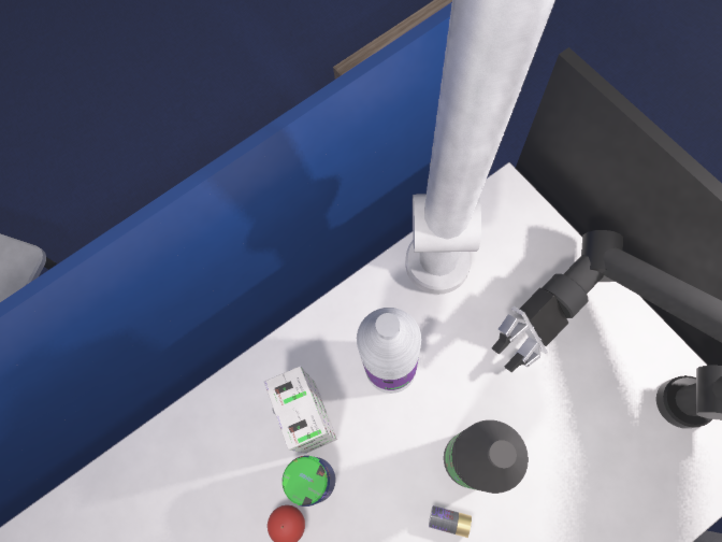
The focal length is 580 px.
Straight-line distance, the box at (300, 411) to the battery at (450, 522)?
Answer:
29.7 cm
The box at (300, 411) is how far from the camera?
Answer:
82.9 cm
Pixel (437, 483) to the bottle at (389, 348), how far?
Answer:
32.7 cm
